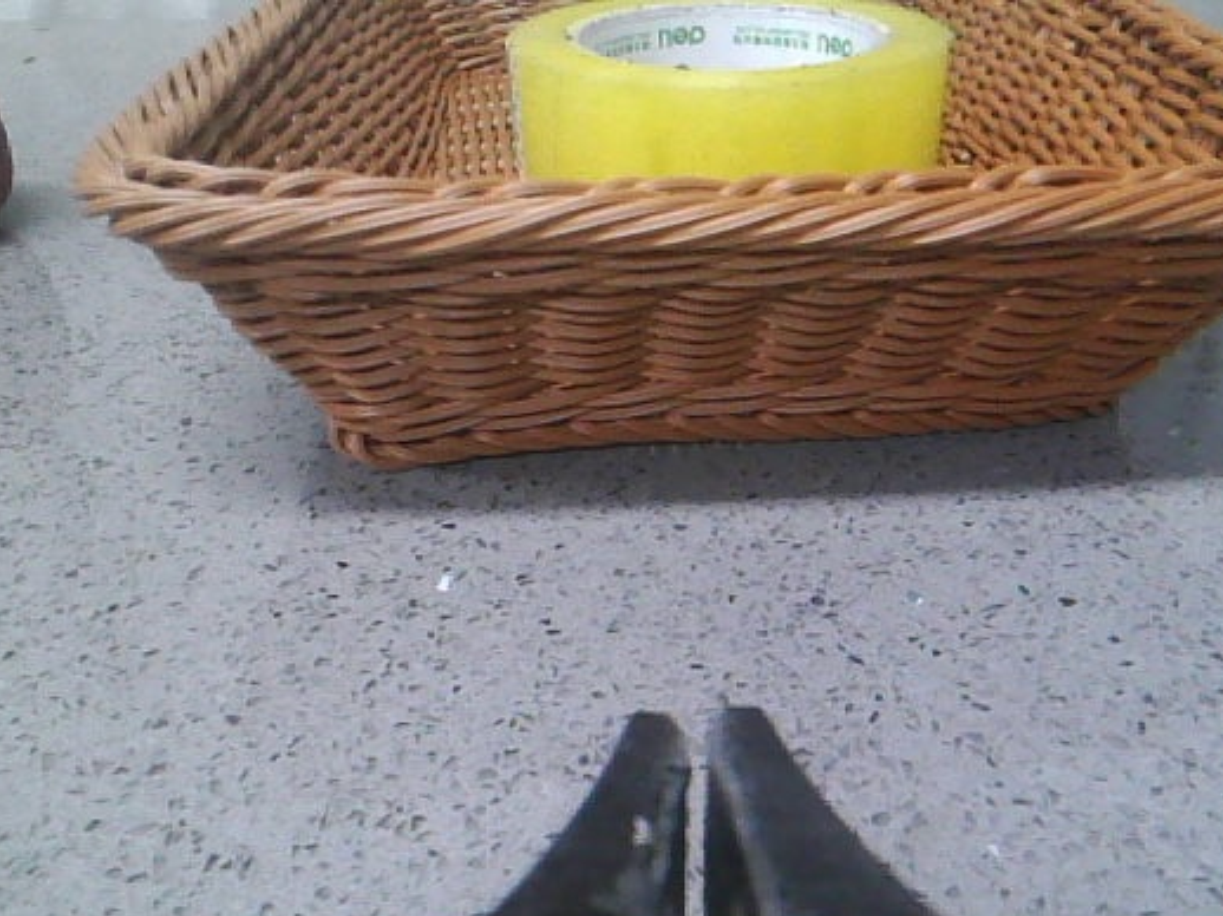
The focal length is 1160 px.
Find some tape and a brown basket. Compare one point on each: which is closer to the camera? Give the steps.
Tape: at (631, 88), depth: about 25.2 cm
Brown basket: at (999, 331), depth: about 22.5 cm
Comparison: 22.5 < 25.2
Answer: brown basket
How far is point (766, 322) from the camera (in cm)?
21.8
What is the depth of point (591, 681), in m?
0.194
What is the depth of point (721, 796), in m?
0.095
